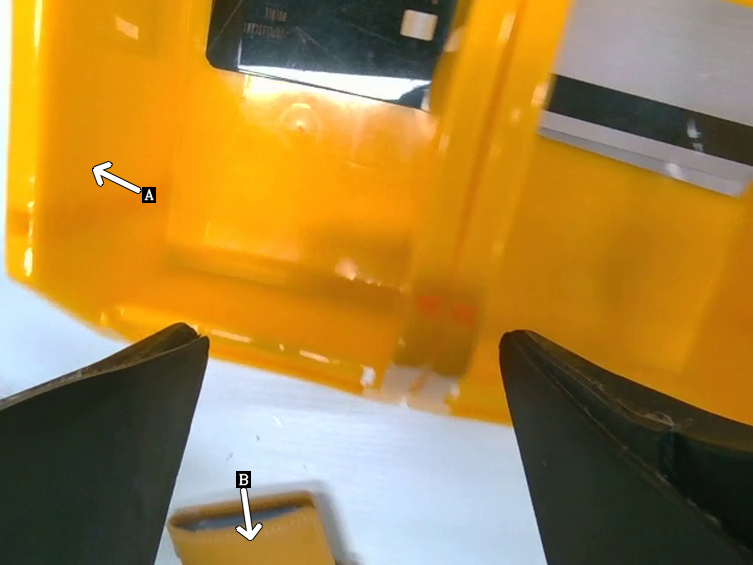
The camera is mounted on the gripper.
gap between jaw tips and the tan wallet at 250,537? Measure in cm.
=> Around 14.2 cm.
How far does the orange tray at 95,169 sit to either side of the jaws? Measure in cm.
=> Left: 8.2 cm.
